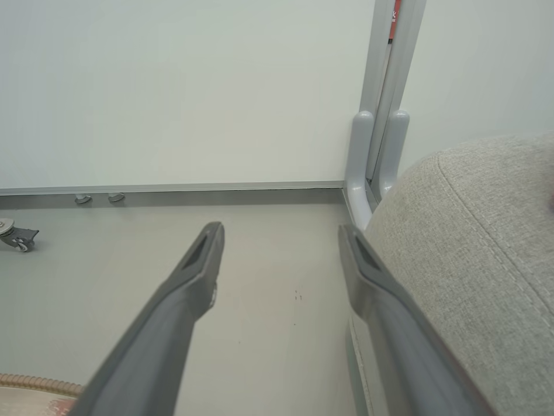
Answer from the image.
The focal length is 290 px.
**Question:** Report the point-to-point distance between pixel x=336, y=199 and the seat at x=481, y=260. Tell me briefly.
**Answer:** Approximately 54.6 centimeters.

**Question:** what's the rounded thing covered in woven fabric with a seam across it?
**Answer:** it looks like part of an upholstered seat.

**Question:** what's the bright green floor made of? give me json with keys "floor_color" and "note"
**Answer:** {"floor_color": "pale grey", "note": "the floor isn't bright green, and i can't tell for sure what it's made of"}

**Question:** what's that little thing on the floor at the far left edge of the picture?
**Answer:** it's a small caster wheel.

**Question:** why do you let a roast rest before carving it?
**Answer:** so it keeps more of its juices

